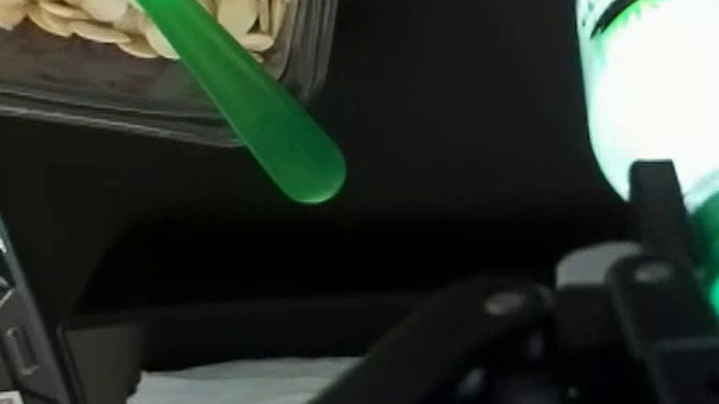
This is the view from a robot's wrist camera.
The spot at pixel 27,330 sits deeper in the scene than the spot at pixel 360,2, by 6.9 cm.
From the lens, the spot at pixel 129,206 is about 43.0 cm away.
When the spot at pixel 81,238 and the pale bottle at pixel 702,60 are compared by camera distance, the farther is the spot at pixel 81,238.
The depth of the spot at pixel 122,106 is 34.0 cm.
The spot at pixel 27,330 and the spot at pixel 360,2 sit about 19.2 cm from each other.
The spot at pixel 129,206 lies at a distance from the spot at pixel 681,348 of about 35.0 cm.
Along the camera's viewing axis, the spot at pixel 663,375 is 9.6 cm out.
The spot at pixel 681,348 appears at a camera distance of 10.0 cm.
